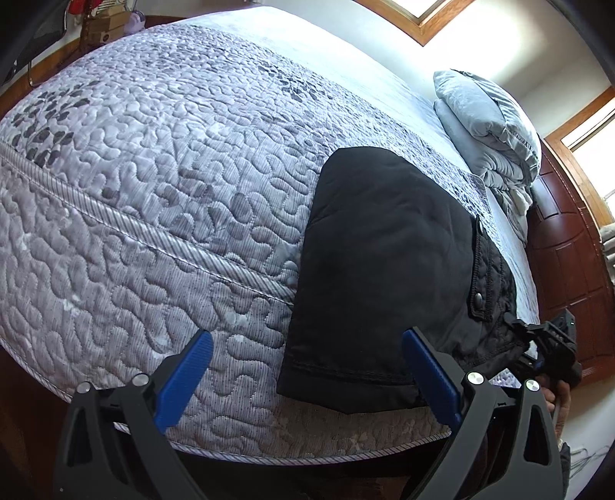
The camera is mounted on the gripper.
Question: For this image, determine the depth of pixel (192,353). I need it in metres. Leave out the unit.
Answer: 0.090

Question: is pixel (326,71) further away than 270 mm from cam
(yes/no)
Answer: yes

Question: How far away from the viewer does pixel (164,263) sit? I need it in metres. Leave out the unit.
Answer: 0.152

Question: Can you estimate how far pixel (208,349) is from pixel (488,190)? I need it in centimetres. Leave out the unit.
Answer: 122.3

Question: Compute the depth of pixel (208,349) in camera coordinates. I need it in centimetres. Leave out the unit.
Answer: 10.7

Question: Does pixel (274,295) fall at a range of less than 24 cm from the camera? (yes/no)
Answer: yes

